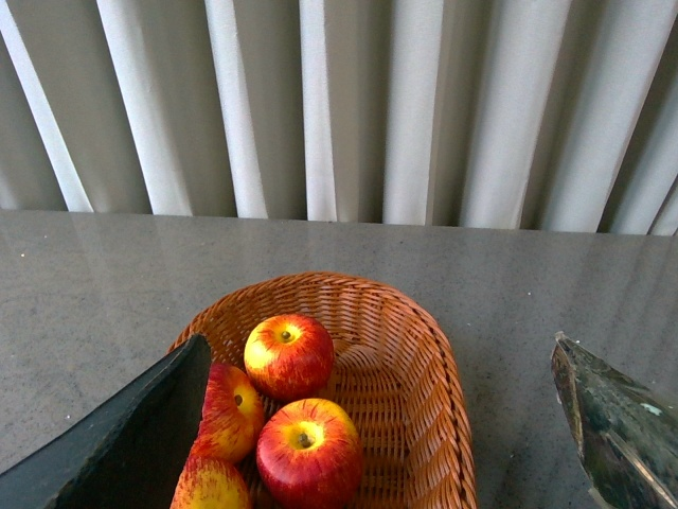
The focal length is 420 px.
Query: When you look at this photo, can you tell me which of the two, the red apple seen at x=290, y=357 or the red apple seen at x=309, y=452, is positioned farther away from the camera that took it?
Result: red apple seen at x=290, y=357
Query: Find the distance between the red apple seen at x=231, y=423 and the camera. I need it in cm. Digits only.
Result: 28.0
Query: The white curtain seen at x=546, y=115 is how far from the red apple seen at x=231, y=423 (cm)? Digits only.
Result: 55.7
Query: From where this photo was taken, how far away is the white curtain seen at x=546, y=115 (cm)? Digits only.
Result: 57.6
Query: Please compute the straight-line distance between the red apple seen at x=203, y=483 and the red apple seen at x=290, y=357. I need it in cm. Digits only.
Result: 11.0
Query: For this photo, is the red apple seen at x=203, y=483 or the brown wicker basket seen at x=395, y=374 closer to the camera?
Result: red apple
